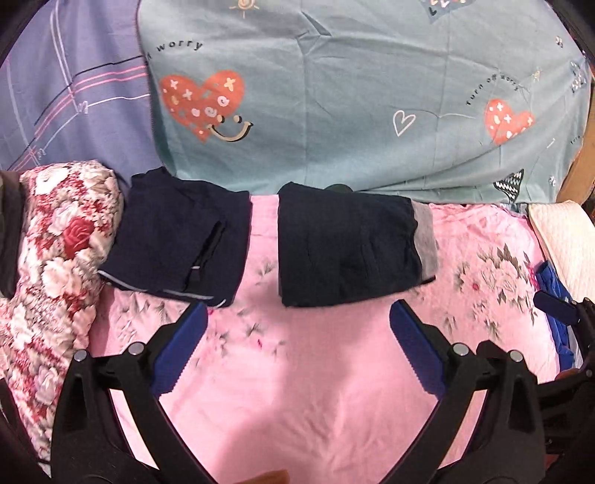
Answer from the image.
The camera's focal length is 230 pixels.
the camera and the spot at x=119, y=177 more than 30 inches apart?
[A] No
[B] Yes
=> [A] No
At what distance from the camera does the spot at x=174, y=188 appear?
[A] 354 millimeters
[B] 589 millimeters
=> [A] 354 millimeters
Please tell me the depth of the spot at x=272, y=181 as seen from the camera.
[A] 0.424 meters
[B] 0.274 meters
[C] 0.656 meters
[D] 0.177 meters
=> [A] 0.424 meters
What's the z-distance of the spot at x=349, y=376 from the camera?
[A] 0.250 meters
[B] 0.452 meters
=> [A] 0.250 meters
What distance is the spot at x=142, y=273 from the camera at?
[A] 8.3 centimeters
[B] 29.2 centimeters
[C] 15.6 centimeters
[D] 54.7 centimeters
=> [B] 29.2 centimeters
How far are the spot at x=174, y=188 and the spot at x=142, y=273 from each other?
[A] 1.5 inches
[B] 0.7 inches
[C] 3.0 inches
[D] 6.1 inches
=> [D] 6.1 inches
